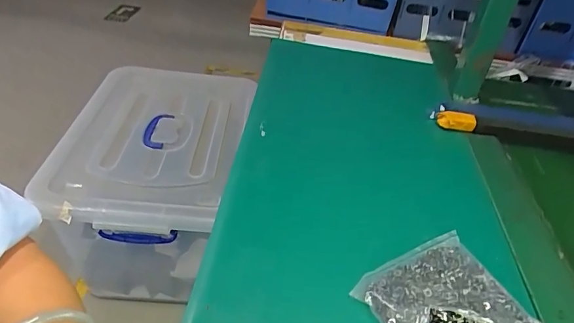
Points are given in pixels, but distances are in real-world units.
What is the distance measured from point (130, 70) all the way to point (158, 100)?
0.165m

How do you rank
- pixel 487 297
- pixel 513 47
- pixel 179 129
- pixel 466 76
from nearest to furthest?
pixel 487 297 < pixel 466 76 < pixel 513 47 < pixel 179 129

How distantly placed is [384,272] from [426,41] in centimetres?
62.3

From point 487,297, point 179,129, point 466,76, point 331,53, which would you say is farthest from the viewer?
point 179,129

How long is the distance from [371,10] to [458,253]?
0.553 meters

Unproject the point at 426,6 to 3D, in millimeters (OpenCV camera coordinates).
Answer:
(289, -322, 838)

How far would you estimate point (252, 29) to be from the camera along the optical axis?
0.859 meters

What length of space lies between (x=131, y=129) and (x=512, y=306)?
1007 millimetres

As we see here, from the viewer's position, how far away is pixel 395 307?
0.337 metres

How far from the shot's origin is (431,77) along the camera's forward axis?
2.297ft

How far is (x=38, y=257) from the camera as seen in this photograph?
0.301 meters

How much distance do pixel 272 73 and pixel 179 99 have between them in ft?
1.528

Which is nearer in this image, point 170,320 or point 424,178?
point 424,178

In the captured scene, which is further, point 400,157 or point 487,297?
point 400,157

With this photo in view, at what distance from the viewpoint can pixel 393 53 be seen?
2.536 feet

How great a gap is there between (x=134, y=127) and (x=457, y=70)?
0.828 m

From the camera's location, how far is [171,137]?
3.426 feet

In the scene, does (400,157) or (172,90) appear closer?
(400,157)

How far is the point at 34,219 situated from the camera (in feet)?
0.991

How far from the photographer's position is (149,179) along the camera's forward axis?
95.4 centimetres

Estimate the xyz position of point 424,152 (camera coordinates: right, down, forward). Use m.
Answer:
(0.222, -0.014, 0.648)

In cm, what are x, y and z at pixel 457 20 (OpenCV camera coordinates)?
(34.9, -28.9, 82.5)

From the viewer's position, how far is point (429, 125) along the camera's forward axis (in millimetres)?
606
